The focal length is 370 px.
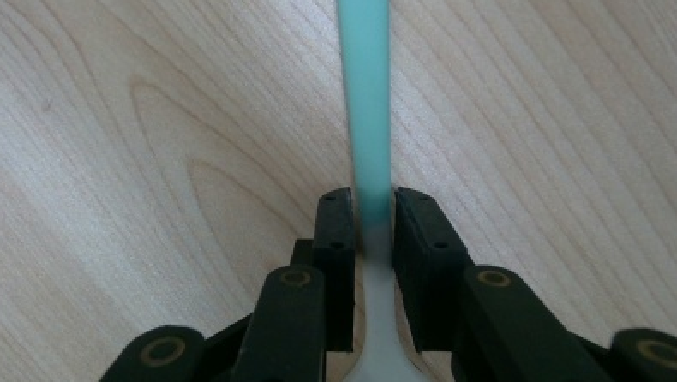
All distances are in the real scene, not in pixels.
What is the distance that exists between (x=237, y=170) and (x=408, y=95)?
56 mm

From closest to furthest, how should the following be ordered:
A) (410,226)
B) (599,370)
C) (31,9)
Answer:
(599,370) < (410,226) < (31,9)

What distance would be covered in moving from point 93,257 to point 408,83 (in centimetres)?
11.0

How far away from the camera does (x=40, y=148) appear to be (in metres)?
0.111

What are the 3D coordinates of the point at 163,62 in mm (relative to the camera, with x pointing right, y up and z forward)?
(-51, 37, 109)

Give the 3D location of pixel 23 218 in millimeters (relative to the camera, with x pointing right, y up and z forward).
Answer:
(-96, -8, 113)

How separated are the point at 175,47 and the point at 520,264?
0.122 m

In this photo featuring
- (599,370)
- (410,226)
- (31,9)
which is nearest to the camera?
(599,370)

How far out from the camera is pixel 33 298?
0.116 m

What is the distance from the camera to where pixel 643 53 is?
10.9 centimetres

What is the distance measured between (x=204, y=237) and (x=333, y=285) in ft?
0.187

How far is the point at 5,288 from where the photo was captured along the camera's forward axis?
0.115m

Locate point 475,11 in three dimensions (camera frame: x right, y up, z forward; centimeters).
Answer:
(4.0, 5.2, 10.8)

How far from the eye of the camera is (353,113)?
0.323ft

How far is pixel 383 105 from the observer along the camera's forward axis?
0.094m

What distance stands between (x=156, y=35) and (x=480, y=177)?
0.104 meters

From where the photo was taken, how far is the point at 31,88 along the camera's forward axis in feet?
0.359

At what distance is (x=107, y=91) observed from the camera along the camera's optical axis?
0.110m

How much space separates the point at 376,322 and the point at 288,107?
0.066 meters

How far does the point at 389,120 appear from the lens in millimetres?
108

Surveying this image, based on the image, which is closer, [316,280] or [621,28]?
[316,280]

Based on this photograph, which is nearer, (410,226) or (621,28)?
(410,226)
